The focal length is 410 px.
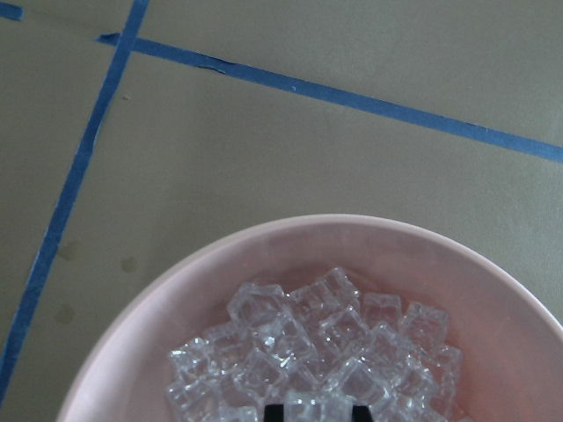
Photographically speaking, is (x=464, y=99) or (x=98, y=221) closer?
(x=98, y=221)

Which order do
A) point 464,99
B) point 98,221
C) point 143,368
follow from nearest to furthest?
point 143,368
point 98,221
point 464,99

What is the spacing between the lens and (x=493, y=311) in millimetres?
168

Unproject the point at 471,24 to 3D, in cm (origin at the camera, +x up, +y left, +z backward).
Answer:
(12.8, -13.1, -28.0)

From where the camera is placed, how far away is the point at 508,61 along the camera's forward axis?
0.276m

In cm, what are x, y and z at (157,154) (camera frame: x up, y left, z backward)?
(3.5, 7.9, -25.5)

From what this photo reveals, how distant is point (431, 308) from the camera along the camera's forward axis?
19.6 cm

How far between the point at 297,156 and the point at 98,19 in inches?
6.32

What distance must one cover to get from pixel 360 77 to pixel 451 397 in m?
0.196

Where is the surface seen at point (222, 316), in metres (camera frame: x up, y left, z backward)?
(-0.053, 0.030, -0.202)

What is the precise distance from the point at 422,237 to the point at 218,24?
203mm

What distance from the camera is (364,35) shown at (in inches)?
10.82

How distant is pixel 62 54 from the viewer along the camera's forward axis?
26.4 centimetres

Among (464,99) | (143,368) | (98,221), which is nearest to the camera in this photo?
(143,368)

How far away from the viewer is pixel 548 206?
0.260 m

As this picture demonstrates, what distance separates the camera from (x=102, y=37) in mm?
267

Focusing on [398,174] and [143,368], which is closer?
[143,368]

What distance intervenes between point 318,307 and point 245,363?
0.145ft

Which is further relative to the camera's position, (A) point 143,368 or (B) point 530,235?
(B) point 530,235

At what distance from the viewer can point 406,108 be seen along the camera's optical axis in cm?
26.7

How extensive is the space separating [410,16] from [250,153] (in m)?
0.147

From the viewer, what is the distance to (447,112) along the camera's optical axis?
268 millimetres

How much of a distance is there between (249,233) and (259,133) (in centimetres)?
12.4
